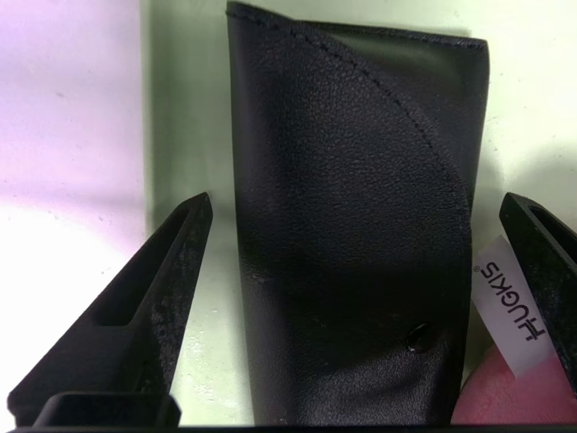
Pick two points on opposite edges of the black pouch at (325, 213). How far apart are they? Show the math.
Actual size ≈ 6.2 cm
Edge pixels: (237, 213), (470, 213)
Apparent size = 470 - 237 = 233 px
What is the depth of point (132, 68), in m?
0.121
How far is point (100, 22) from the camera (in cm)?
11.7
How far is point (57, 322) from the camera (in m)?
0.147
